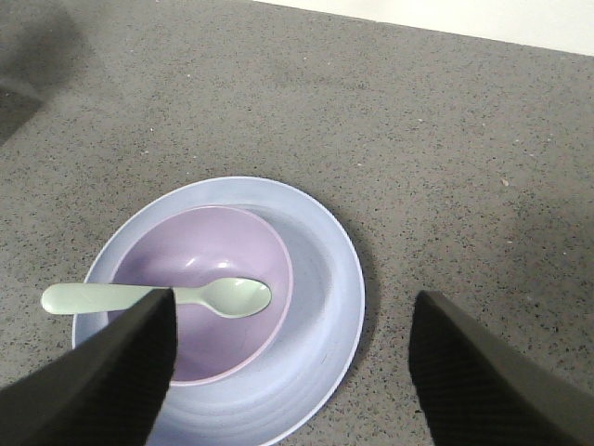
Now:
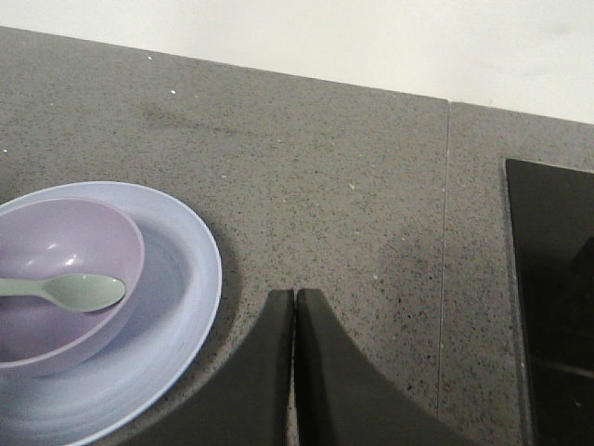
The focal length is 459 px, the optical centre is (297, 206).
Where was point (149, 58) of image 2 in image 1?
[280, 14]
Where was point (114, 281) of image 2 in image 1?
[261, 287]
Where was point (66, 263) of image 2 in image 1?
[216, 261]
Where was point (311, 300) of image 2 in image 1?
on the gripper
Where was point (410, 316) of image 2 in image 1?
[568, 350]
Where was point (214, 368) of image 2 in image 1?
[356, 383]
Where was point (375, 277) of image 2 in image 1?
[528, 298]
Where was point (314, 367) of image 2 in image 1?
on the gripper
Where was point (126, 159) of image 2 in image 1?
[262, 141]
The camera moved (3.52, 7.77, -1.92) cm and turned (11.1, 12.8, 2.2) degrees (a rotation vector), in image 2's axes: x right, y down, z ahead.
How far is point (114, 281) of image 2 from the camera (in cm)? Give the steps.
Match in image 1: (261, 287)
Lens distortion: small
Corrected for the turn = (261, 287) rotated by (-11.1, -12.8, -2.2) degrees = (154, 393)
Parallax in y = 393 - 281 = 112 px
Pixels from centre = 393 - 206 = 187 px
Depth = (focal length * move down - pixels from centre * move ahead) / parallax = (459 * 7.77 - 187 * (-1.92)) / 112 = (3566.43 - (-359.04)) / 112 = 3925.47 / 112 = 35.0 cm
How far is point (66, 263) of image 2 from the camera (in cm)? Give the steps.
Match in image 1: (216, 261)
Lens distortion: small
Corrected for the turn = (216, 261) rotated by (-11.1, -12.8, -2.2) degrees = (101, 368)
Parallax in y = 368 - 263 = 105 px
Pixels from centre = 368 - 206 = 162 px
Depth = (focal length * move down - pixels from centre * move ahead) / parallax = (459 * 7.77 - 162 * (-1.92)) / 105 = (3566.43 - (-311.04)) / 105 = 3877.47 / 105 = 36.9 cm
